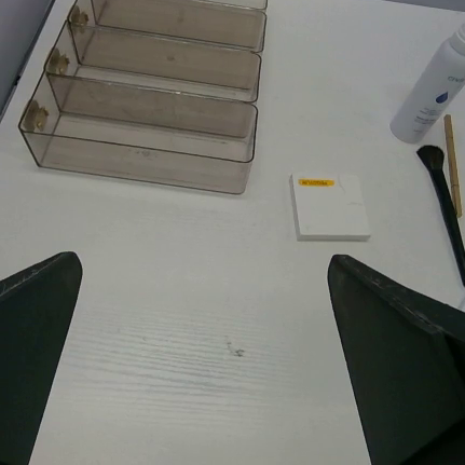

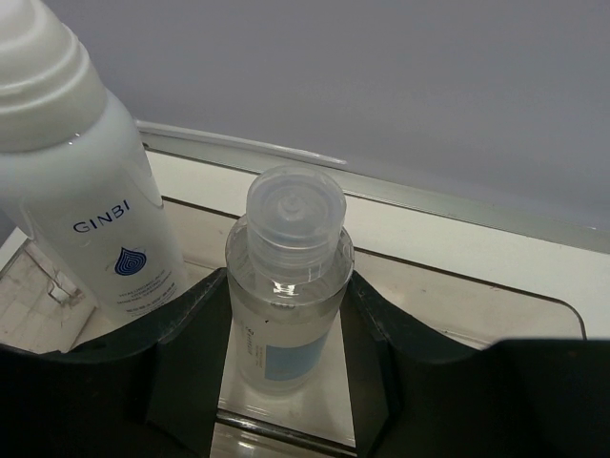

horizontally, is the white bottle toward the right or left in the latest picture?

left

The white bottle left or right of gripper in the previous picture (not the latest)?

right

